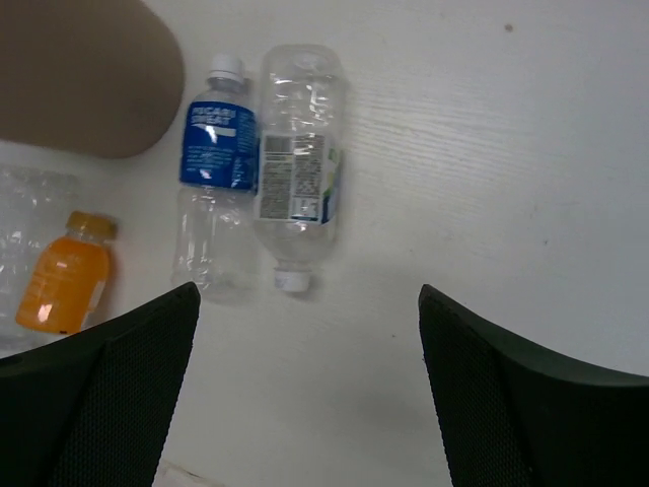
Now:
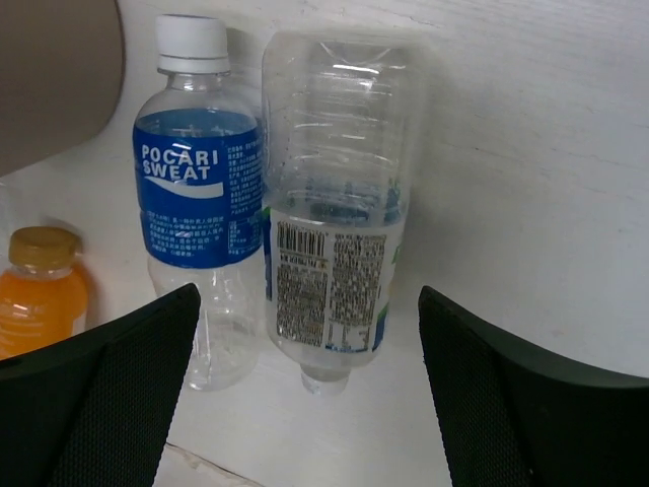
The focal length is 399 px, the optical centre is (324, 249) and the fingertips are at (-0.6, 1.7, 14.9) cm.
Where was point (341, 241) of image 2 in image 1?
[300, 141]
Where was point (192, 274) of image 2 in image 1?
[207, 192]
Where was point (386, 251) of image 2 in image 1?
[325, 146]
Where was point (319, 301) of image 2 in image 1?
[287, 184]
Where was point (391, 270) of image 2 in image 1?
[329, 164]
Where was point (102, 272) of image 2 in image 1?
[125, 257]
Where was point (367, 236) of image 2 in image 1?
[314, 135]
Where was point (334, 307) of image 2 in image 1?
[296, 186]
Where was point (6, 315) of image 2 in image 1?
[51, 263]
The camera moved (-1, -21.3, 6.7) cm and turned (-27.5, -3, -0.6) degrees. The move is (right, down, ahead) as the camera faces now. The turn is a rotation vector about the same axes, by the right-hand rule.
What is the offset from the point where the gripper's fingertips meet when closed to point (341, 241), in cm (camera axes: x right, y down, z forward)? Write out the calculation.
In image 1: (300, 141)
Lens distortion: small
Corrected for the turn = (300, 141) rotated by (27.5, 3, 0.6) degrees = (320, -118)
Disparity in y = -118 - 241 = -359 px
Pixels from centre = -118 - 249 = -367 px
Depth = (focal length * move down - pixels from centre * move ahead) / disparity = (399 * (-21.3) - (-367) * 6.7) / (-359) = (-8498.7 - (-2458.9)) / (-359) = -6039.8 / (-359) = 16.8 cm
Right of the camera = (x - centre x) * depth / focal length = (341 - 324) * 16.8 / 399 = 0.7 cm
Down from the camera = (y - centre y) * depth / focal length = (241 - 249) * 16.8 / 399 = -0.3 cm
Offset = (right, down, depth) - fingertips = (0.7, -0.3, 16.8) - (-0.6, 1.7, 14.9) = (1.3, -2.0, 1.9) cm
Between the fingers? no
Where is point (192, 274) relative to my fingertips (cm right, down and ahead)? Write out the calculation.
In image 1: (207, 192)
Lens distortion: small
Corrected for the turn = (207, 192) rotated by (27.5, 3, 0.6) degrees = (209, -36)
Disparity in y = -36 - 274 = -310 px
Pixels from centre = -36 - 249 = -285 px
Depth = (focal length * move down - pixels from centre * move ahead) / disparity = (399 * (-21.3) - (-285) * 6.7) / (-310) = (-8498.7 - (-1909.5)) / (-310) = -6589.2 / (-310) = 21.3 cm
Right of the camera = (x - centre x) * depth / focal length = (192 - 324) * 21.3 / 399 = -7.0 cm
Down from the camera = (y - centre y) * depth / focal length = (274 - 249) * 21.3 / 399 = 1.3 cm
Offset = (right, down, depth) - fingertips = (-7.0, 1.3, 21.3) - (-0.6, 1.7, 14.9) = (-6.4, -0.4, 6.4) cm
Between the fingers? no
